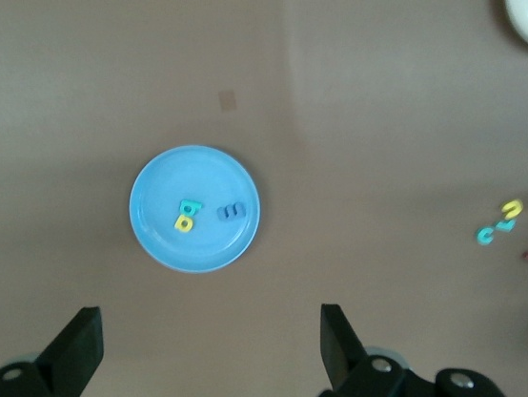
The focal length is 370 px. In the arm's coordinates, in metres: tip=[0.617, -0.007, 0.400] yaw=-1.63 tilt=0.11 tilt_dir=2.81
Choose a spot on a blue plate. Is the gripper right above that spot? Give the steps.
Blue plate: pixel (158, 226)
Going straight down, the gripper lands at: (237, 162)
Gap right in the image ≈ -0.126 m
Gap up in the image ≈ -0.103 m
Image right, in the arm's axes = (cos(yaw), sin(yaw)) = (cos(-1.63), sin(-1.63)) = (-0.059, -0.998)
Image up, in the arm's axes = (-sin(yaw), cos(yaw)) = (0.998, -0.059)
Move = gap right × image right + gap up × image up = -0.126 × (-0.059, -0.998) + (-0.103) × (0.998, -0.059) = (-0.095, 0.132) m
Goal = tip + move = (0.617, -0.007) + (-0.095, 0.132) = (0.522, 0.125) m
Length of the move = √((-0.095)² + 0.132²) = 0.163 m
Lined up (within 0.02 m)? 0.163 ≥ 0.02, so no
